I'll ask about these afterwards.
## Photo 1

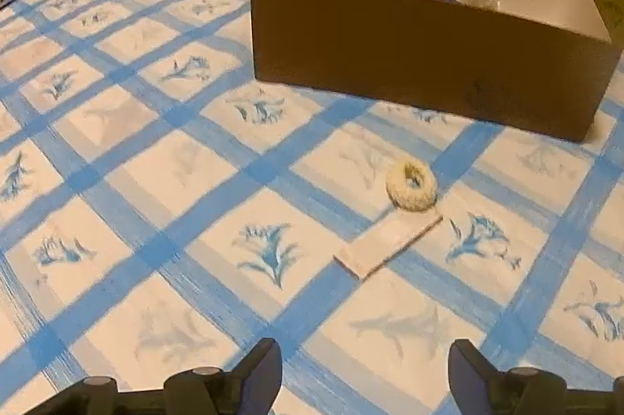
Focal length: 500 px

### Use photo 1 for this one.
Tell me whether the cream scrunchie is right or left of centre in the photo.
Right

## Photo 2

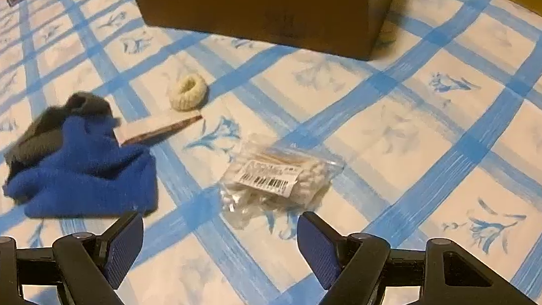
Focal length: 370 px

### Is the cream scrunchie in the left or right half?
Left

